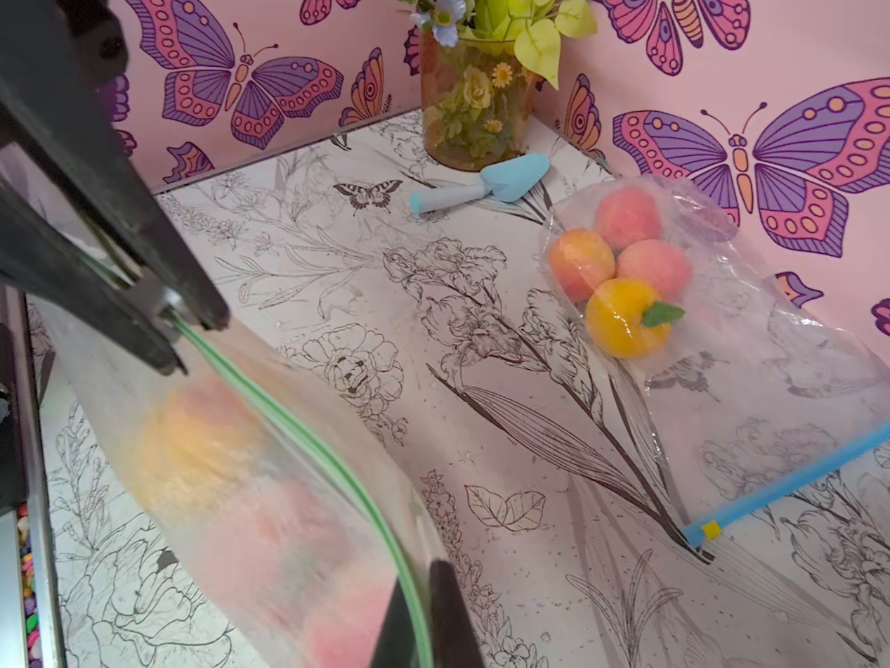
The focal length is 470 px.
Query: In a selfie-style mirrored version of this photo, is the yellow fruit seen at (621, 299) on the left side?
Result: Yes
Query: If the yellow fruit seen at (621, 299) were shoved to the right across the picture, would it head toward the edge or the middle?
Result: The edge
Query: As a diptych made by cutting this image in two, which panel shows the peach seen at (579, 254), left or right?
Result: Right
